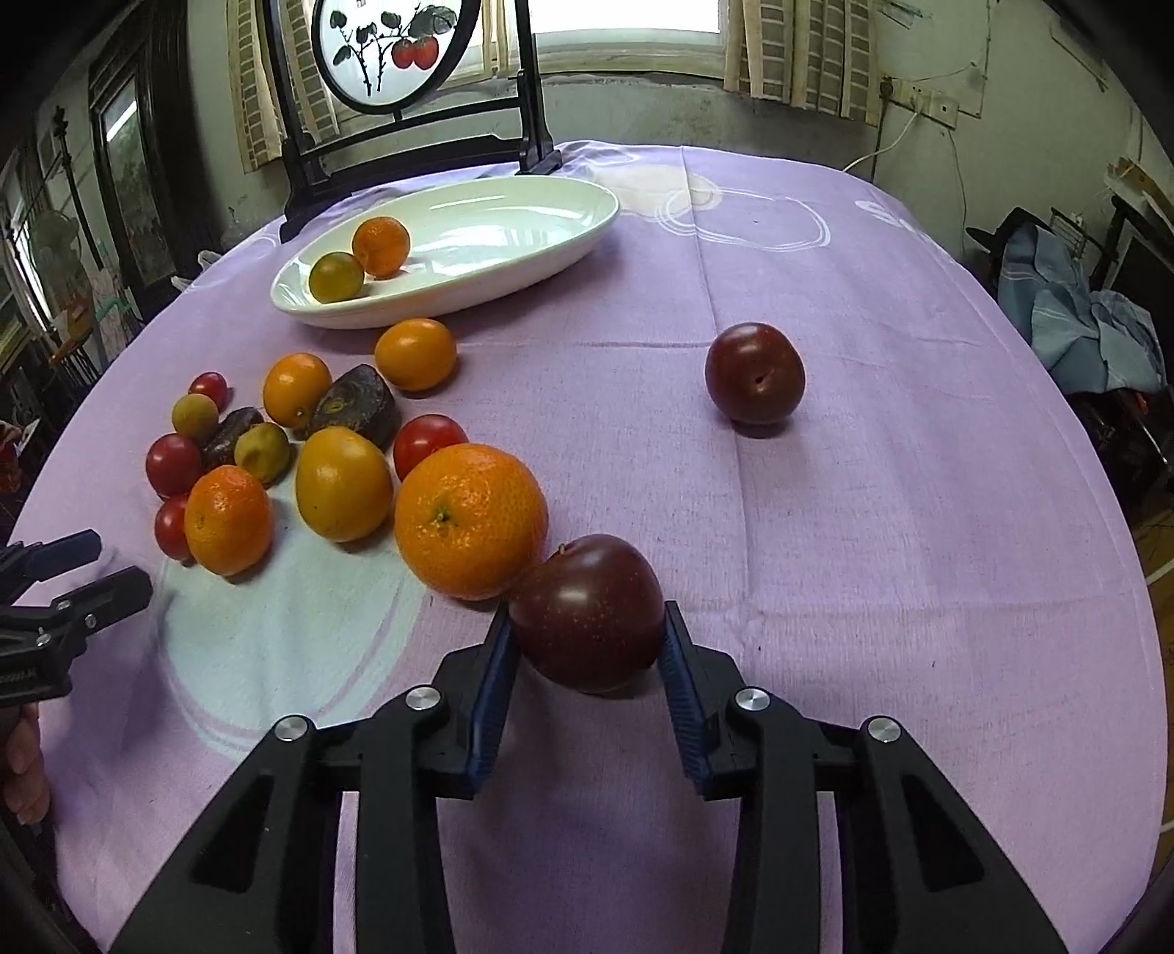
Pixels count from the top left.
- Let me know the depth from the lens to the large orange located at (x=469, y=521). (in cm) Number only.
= 11.3
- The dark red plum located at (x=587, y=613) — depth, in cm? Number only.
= 9.7
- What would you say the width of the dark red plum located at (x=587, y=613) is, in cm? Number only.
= 3.7
